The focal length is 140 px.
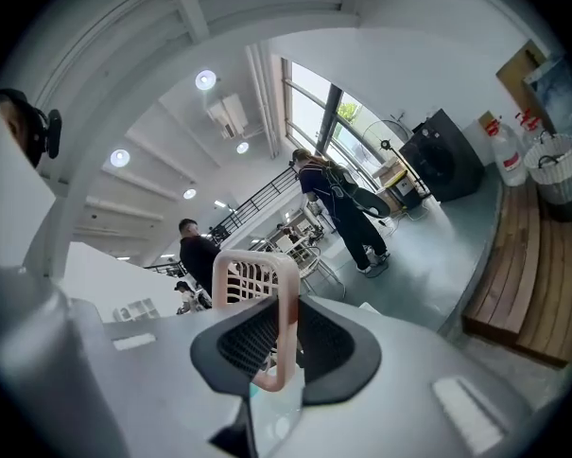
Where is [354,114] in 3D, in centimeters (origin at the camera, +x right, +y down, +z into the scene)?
(146.3, -246.0, 240.4)

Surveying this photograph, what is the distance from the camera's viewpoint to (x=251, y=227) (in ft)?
20.721

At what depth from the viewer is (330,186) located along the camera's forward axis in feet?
4.566

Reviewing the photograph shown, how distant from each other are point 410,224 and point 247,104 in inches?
235.16

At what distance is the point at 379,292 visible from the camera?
105.7 cm

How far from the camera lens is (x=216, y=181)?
6657mm

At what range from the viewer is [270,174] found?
257.59 inches

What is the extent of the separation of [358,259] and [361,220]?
1.461 feet

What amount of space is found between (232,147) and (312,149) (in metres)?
3.733

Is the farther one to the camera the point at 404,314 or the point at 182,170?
the point at 182,170

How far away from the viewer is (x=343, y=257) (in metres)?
2.475

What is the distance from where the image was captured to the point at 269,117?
421.7 centimetres

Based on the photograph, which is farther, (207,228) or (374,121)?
(207,228)

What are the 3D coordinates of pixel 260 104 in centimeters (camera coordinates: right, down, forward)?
(-81.0, -384.3, 354.7)

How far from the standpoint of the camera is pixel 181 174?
17.429 ft

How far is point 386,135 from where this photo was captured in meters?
2.051

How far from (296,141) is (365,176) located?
331.5 cm

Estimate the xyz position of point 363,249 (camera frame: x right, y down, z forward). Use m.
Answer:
(0.890, 0.237, 1.515)

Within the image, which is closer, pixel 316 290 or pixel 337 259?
pixel 316 290

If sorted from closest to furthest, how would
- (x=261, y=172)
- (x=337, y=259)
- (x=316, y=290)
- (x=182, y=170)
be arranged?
1. (x=316, y=290)
2. (x=337, y=259)
3. (x=182, y=170)
4. (x=261, y=172)

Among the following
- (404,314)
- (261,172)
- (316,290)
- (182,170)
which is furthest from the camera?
(261,172)

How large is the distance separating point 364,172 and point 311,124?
222.9 cm

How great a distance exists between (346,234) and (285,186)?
533.4 centimetres
